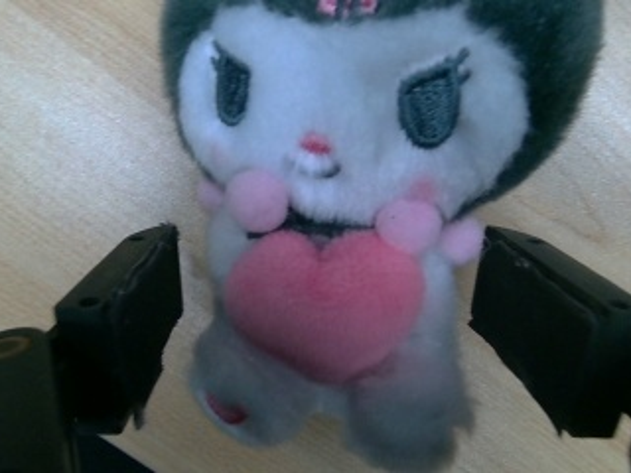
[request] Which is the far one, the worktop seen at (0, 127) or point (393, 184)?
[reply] The worktop seen at (0, 127)
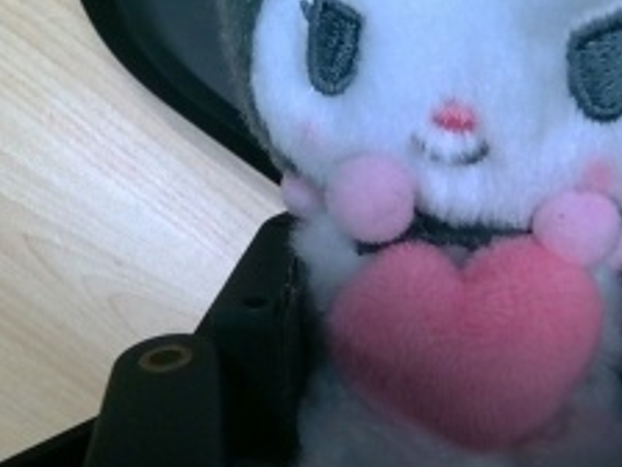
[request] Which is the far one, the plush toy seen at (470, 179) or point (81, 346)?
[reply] Point (81, 346)
